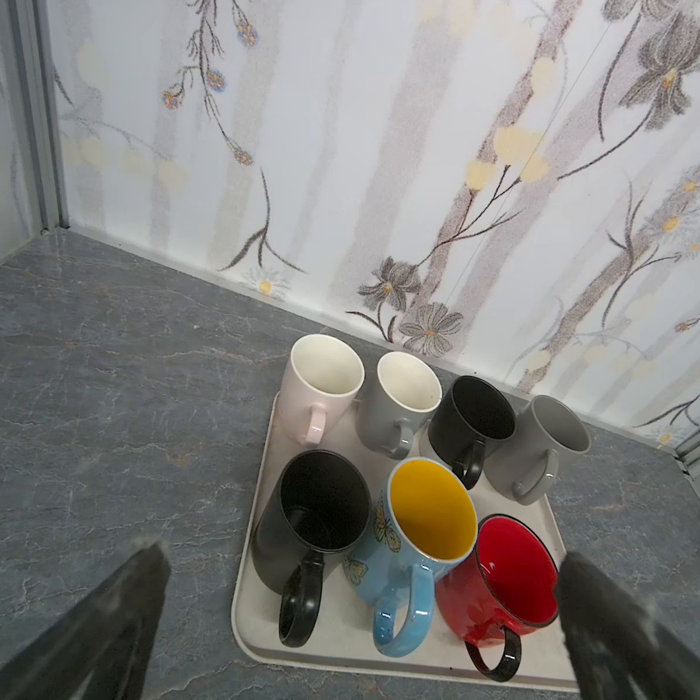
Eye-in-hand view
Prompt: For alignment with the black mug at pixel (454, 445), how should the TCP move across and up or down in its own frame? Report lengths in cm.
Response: 11.0 cm right, 20.7 cm down

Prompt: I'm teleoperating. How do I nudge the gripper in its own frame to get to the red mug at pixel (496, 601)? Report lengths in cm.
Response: 11.2 cm right, 22.6 cm down, 13.2 cm forward

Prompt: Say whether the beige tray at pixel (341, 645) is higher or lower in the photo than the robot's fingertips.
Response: lower

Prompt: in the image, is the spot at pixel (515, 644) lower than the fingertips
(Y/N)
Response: Y

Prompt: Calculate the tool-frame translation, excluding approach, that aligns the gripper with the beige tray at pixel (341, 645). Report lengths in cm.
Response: 1.3 cm left, 26.9 cm down

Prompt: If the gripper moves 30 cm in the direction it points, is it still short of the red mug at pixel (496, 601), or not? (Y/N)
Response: N

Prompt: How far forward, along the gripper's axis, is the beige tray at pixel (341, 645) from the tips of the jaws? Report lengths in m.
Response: 0.123 m

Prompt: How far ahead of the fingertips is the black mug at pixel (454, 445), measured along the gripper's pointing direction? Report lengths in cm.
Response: 28.5 cm

